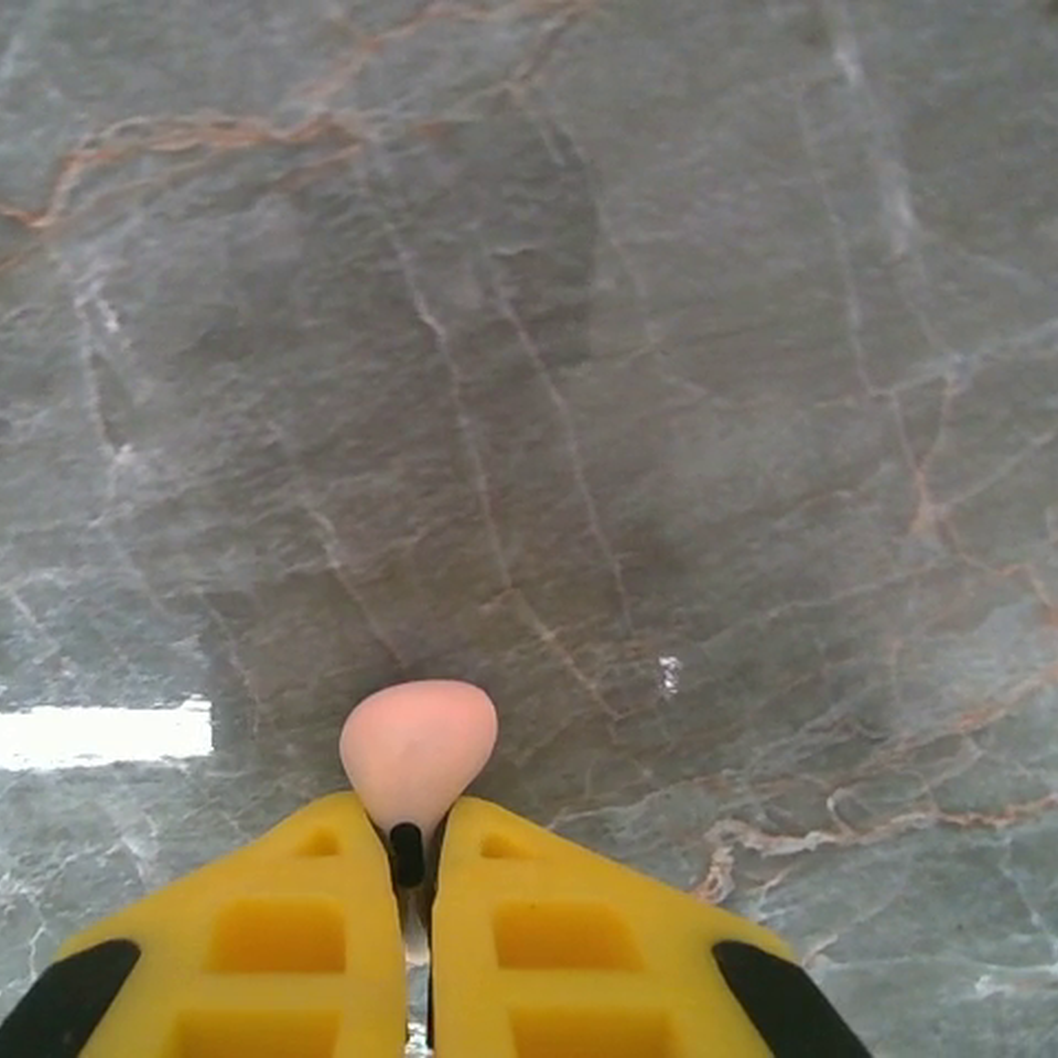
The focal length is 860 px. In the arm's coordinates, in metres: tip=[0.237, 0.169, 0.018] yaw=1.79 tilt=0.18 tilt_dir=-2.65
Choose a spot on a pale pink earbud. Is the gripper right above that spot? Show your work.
Pale pink earbud: pixel (417, 750)
Going straight down, the gripper lands at: (429, 812)
Offset right in the picture ≈ 0.000 m
Offset up in the picture ≈ 0.012 m
Picture right, in the arm's axes = (cos(yaw), sin(yaw)) = (cos(1.79), sin(1.79)) = (-0.217, 0.976)
Picture up, in the arm's axes = (-sin(yaw), cos(yaw)) = (-0.976, -0.217)
Move = offset right · picture right + offset up · picture up = 0.000 · (-0.217, 0.976) + 0.012 · (-0.976, -0.217) = (-0.012, -0.003) m
Target = tip + move = (0.237, 0.169) + (-0.012, -0.003) = (0.225, 0.166) m
Distance to move = √((-0.012)² + (-0.003)²) = 0.012 m
Lined up (within 0.02 m)? 0.012 < 0.02, so yes
